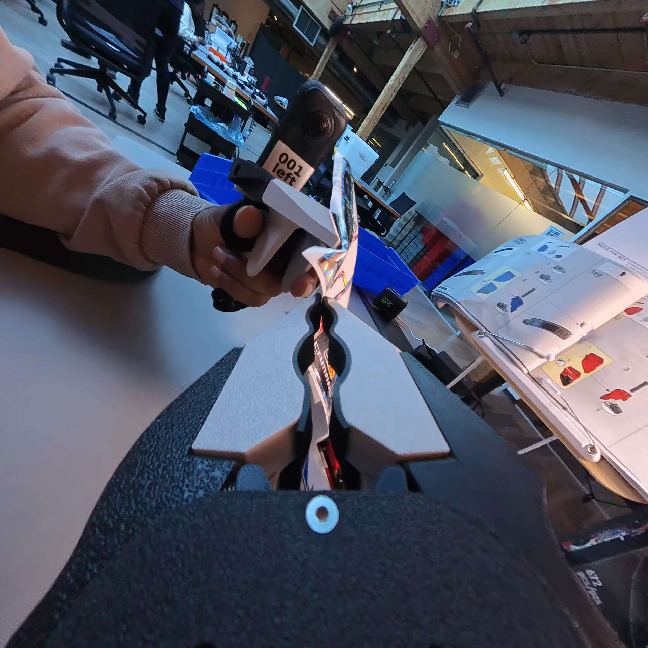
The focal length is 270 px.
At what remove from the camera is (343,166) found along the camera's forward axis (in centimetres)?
18.0

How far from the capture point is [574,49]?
347.2 centimetres

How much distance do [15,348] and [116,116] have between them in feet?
9.97

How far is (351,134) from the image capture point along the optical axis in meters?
4.02

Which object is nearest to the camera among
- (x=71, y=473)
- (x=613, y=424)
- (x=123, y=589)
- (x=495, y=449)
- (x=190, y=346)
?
(x=123, y=589)

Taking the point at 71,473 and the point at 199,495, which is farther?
the point at 71,473

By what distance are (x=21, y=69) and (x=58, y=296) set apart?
0.635 ft

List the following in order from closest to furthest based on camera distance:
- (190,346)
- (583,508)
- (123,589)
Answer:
(123,589) → (190,346) → (583,508)

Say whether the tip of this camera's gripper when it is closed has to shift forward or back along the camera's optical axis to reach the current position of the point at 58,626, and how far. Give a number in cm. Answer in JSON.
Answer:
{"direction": "back", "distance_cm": 11.3}

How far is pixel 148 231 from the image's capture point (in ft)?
0.80

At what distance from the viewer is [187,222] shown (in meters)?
0.24

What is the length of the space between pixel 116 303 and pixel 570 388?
57.4cm

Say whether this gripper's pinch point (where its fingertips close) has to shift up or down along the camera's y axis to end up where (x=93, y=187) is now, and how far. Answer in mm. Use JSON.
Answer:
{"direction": "up", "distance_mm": 110}

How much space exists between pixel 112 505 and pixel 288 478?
206 millimetres

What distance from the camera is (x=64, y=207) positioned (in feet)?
0.81

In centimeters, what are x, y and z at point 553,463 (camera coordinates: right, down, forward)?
(232.2, 140.8, 274.9)

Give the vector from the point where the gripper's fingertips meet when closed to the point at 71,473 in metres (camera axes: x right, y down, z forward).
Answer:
(-0.162, 0.110, 0.022)

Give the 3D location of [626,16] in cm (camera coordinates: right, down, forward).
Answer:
(301.7, -307.4, 271.4)

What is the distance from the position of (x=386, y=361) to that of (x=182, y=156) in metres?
3.00

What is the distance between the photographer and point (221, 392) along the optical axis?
7.9 centimetres

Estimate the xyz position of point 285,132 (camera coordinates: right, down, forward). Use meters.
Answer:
(-0.032, -0.158, 0.224)

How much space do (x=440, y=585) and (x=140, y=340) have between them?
0.990 feet

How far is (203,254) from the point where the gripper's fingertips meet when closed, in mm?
144

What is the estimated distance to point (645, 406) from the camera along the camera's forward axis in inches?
13.32

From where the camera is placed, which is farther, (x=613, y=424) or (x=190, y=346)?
(x=613, y=424)

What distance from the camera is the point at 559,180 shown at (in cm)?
367.8

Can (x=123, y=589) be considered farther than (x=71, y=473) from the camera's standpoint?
No
